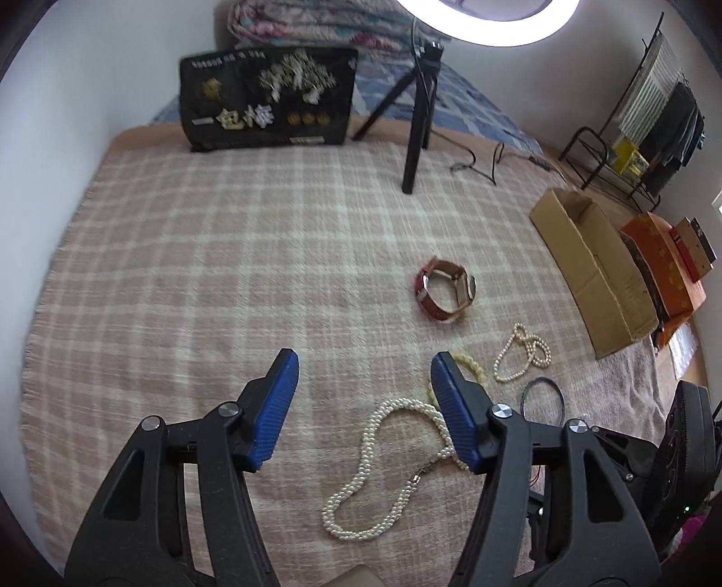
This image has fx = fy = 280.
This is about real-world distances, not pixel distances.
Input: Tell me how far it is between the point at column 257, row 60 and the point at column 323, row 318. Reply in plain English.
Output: It's about 32 cm.
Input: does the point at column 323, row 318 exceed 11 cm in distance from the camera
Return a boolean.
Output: True
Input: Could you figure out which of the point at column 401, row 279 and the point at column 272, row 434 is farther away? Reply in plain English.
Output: It would be the point at column 401, row 279.
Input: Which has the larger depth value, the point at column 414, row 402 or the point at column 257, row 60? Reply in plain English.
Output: the point at column 257, row 60
